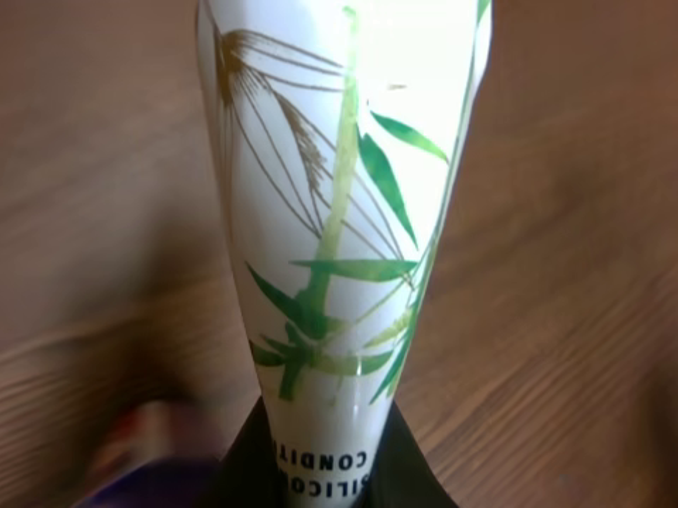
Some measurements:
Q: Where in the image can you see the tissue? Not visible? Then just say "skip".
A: skip
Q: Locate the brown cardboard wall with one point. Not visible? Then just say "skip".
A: skip
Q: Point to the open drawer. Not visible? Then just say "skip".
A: skip
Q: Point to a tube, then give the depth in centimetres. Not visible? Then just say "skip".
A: [341, 210], 6 cm
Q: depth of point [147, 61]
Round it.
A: 28 cm.
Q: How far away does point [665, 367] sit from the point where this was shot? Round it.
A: 42 cm.
